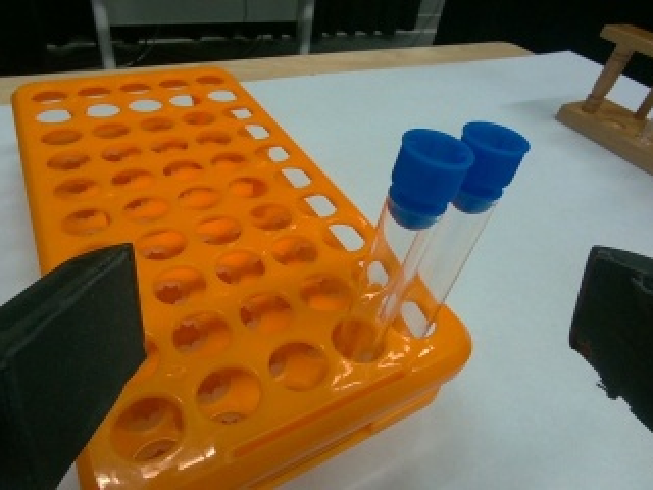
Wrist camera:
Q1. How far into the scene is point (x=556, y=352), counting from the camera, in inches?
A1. I'd estimate 8.6 inches.

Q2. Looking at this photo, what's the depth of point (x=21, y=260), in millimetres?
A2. I'd say 209 millimetres.

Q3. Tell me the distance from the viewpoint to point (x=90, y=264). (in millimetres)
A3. Looks like 73 millimetres.

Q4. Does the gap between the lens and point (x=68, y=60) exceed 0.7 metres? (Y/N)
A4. Y

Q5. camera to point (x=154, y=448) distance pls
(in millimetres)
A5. 113 millimetres, roughly.

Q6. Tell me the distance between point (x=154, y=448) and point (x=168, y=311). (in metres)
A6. Close to 0.044 metres.

